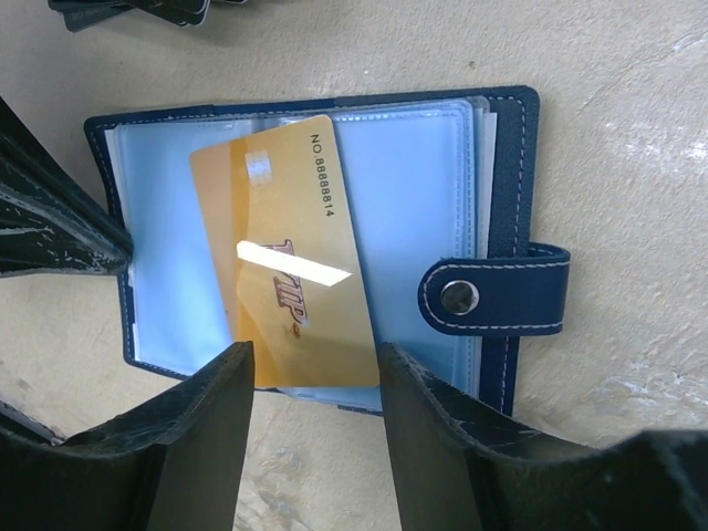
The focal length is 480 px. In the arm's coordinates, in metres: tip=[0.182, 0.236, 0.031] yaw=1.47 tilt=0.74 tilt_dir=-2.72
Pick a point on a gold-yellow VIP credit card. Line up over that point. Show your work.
Gold-yellow VIP credit card: pixel (285, 254)
Going straight down, the gripper lands at: (328, 346)
Offset right in the image ≈ -0.015 m
Offset up in the image ≈ 0.030 m
Image right, in the arm's axes = (cos(yaw), sin(yaw)) = (cos(1.47), sin(1.47)) = (0.101, 0.995)
Image up, in the arm's axes = (-sin(yaw), cos(yaw)) = (-0.995, 0.101)
Move = offset right * image right + offset up * image up = -0.015 * (0.101, 0.995) + 0.030 * (-0.995, 0.101) = (-0.031, -0.012) m
Target = tip + move = (0.182, 0.236) + (-0.031, -0.012) = (0.151, 0.224) m
Length of the move = sqrt((-0.031)^2 + (-0.012)^2) = 0.033 m
Lined up before moving (within 0.02 m)? 0.033 >= 0.02, so no
